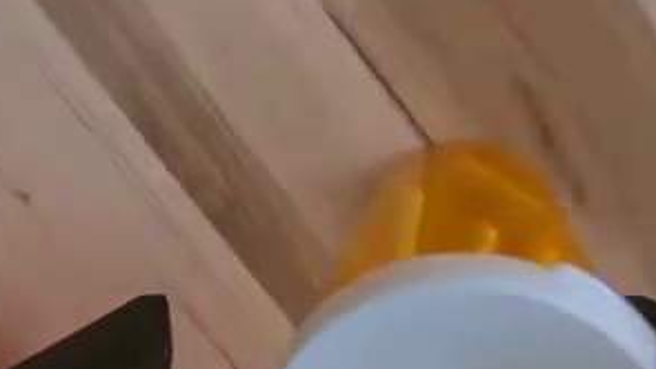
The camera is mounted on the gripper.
Going straight from the surface at [334, 27] to the surface at [625, 118] covers 5.4 centimeters.
Going straight from the surface at [256, 170] to the surface at [245, 261] covers 2.0 centimeters.
Going straight from the surface at [98, 145] to the surface at [239, 107] covers 3.0 centimeters.
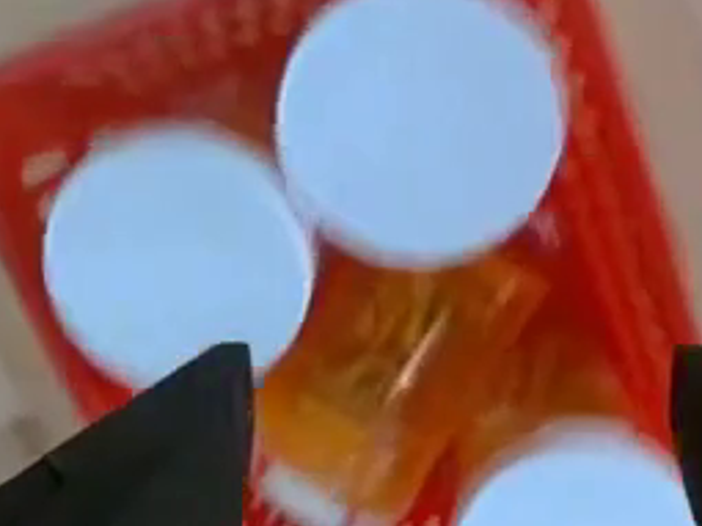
Going straight from the surface at [119, 304] to the surface at [359, 106] covers 5.2 centimeters.
Going straight from the surface at [320, 191] to the surface at [648, 345] covers 8.4 centimeters.
Going straight from the surface at [469, 64] to the surface at [141, 218] covers 5.8 centimeters.
